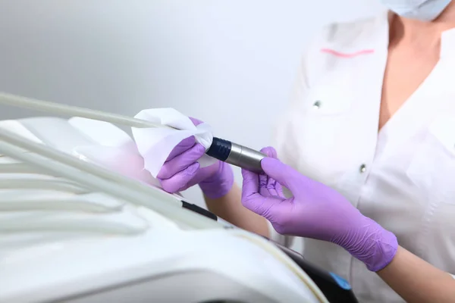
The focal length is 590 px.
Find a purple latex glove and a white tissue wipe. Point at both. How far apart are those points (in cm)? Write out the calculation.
Purple latex glove: pixel (315, 213), depth: about 64.4 cm
White tissue wipe: pixel (168, 137), depth: about 58.8 cm
Gap in the image plane: about 17.4 cm
Depth gap = 64.4 - 58.8 = 5.6 cm
Total distance = sqrt(gap in the image plane^2 + depth gap^2) = sqrt(17.4^2 + 5.6^2) = 18.3 cm
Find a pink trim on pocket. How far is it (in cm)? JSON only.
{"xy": [347, 54], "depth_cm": 82.3}
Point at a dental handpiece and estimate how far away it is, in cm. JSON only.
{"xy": [236, 154], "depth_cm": 63.9}
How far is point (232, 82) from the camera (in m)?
1.01
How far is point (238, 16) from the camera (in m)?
0.98
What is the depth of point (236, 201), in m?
0.82
